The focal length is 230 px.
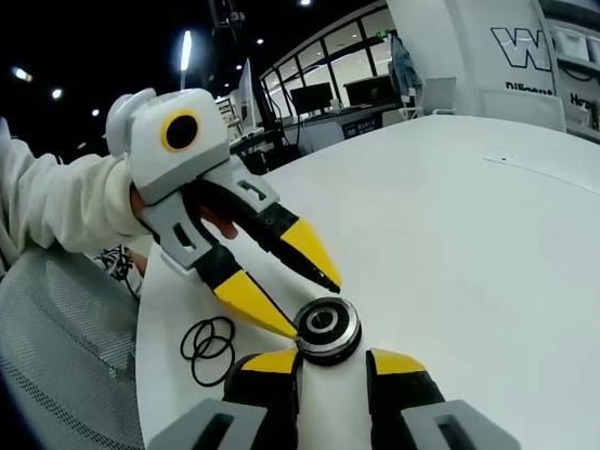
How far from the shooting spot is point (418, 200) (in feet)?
0.80

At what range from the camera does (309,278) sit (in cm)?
14.3

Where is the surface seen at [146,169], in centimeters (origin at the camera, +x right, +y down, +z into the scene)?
(-9.6, -3.6, 11.8)

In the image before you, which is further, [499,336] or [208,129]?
[208,129]

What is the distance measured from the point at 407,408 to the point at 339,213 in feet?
0.79

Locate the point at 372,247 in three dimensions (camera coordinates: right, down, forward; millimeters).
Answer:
(65, 20, 202)

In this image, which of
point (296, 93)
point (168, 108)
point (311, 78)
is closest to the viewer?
point (168, 108)

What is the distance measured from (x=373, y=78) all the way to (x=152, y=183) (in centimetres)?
316.2

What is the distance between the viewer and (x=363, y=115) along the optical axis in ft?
6.22

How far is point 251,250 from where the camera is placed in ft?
0.90

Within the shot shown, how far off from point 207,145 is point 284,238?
85 millimetres

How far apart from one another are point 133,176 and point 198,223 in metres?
0.06

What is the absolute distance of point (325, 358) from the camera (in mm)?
114

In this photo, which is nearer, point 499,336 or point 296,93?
point 499,336

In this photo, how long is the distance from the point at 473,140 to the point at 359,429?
0.58 meters

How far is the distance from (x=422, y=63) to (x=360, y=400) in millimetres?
2638

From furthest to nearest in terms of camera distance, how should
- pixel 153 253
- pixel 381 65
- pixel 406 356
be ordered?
pixel 381 65 → pixel 153 253 → pixel 406 356

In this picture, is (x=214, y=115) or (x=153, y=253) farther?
(x=153, y=253)

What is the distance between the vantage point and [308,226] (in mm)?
146

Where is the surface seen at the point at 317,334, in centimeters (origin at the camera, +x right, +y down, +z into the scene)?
(0.9, 6.3, 12.1)

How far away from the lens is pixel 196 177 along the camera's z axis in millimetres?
159

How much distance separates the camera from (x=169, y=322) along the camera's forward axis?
0.20 metres

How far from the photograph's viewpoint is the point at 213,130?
0.471 ft
